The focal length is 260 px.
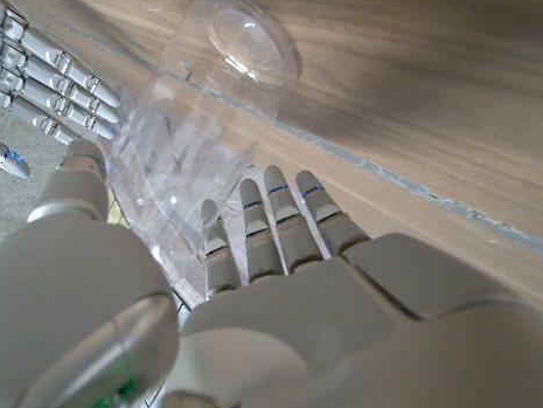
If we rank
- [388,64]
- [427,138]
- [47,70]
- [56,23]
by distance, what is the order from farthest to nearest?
1. [56,23]
2. [47,70]
3. [427,138]
4. [388,64]

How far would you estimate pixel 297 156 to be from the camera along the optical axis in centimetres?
30.3

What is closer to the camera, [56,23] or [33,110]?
[33,110]

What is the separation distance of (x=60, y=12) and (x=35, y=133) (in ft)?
1.60

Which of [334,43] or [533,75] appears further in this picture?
[334,43]

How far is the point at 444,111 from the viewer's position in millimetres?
127

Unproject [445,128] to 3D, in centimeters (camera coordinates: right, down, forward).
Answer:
(7.7, -3.1, 13.6)

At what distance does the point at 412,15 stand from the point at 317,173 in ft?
0.74

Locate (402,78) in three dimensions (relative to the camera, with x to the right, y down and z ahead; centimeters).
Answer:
(5.3, -4.8, 12.2)

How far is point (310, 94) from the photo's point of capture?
0.17 metres

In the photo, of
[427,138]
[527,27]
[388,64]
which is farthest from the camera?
[427,138]

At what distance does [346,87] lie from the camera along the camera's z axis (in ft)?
0.48

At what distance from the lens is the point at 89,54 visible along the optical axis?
0.52 meters

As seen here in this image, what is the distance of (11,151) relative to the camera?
0.22 meters

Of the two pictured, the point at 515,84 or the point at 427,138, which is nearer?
the point at 515,84

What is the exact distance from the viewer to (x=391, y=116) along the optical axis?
0.15 m

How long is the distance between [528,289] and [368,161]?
0.586ft

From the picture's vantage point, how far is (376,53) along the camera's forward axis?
4.62 inches

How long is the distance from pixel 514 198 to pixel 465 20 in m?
0.10

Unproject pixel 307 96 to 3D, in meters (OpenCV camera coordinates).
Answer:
(0.021, -0.063, 0.176)

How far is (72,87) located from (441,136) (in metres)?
0.32

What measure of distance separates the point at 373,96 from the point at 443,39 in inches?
1.75

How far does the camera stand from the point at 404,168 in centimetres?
19.1
